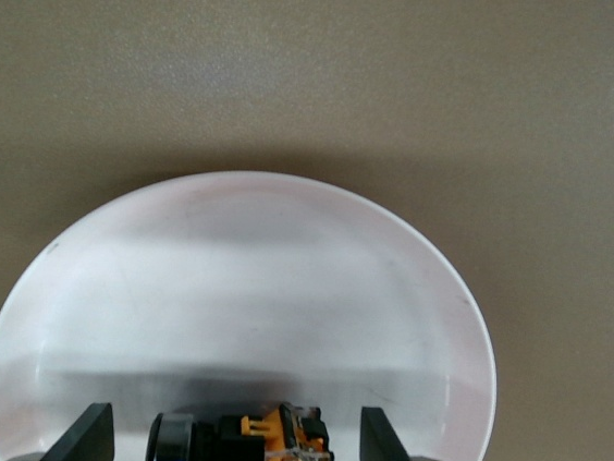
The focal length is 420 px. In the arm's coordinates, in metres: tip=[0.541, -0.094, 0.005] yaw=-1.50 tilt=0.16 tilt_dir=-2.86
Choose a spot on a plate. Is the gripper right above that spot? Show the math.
Plate: at (211, 294)
Spot straight below the gripper: (240, 416)
Offset right in the picture ≈ -0.010 m
Offset up in the picture ≈ 0.048 m
Picture right, in the arm's axes = (cos(yaw), sin(yaw)) = (cos(-1.50), sin(-1.50)) = (0.071, -0.997)
Picture up, in the arm's axes = (-sin(yaw), cos(yaw)) = (0.997, 0.071)
Move = offset right × picture right + offset up × picture up = -0.010 × (0.071, -0.997) + 0.048 × (0.997, 0.071) = (0.047, 0.013) m
New position = tip + move = (0.541, -0.094) + (0.047, 0.013) = (0.588, -0.081) m
Length of the move = √(0.047² + 0.013²) = 0.049 m
Lined up (within 0.02 m)? 0.049 ≥ 0.02, so no
